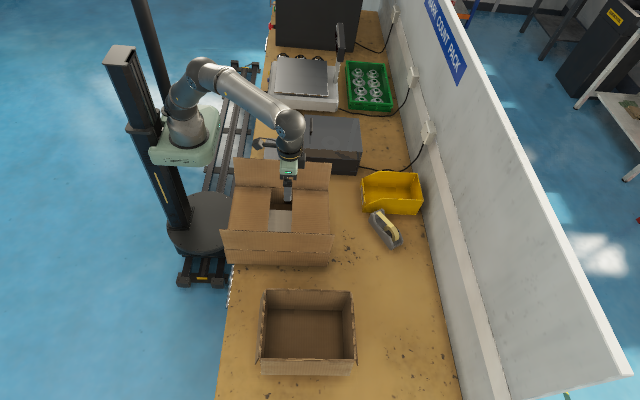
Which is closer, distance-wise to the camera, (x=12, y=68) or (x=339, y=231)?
(x=339, y=231)

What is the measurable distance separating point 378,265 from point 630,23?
339.7 centimetres

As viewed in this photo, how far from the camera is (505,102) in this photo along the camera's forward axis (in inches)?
134.36

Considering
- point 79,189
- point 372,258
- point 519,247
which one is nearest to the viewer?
point 519,247

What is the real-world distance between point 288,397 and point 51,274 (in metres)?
1.740

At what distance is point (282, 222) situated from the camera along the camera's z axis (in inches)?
51.12

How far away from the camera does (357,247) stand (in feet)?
4.294

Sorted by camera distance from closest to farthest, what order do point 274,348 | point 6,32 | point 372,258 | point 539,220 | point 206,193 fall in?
point 539,220
point 274,348
point 372,258
point 206,193
point 6,32

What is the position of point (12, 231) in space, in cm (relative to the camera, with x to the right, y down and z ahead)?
(-184.6, 18.9, 211.6)

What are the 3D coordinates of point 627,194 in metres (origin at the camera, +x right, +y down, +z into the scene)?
(2.467, -0.044, 2.828)

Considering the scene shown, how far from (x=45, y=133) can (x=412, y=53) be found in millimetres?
2640

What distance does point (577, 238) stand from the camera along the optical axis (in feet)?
8.242

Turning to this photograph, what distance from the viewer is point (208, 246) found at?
1922 millimetres

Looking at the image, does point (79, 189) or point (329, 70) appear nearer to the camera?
point (329, 70)

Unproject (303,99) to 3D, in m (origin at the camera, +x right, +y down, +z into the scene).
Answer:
(-0.078, -0.477, 1.671)

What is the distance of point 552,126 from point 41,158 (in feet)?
13.749

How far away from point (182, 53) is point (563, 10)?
15.598ft

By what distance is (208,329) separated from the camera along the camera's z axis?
74.60 inches

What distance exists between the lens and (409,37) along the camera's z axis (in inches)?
67.71

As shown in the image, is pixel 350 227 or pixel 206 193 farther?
pixel 206 193

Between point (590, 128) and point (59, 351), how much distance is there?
172.14 inches

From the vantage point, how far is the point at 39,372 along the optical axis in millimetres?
1700

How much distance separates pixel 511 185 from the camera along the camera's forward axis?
86.6 cm
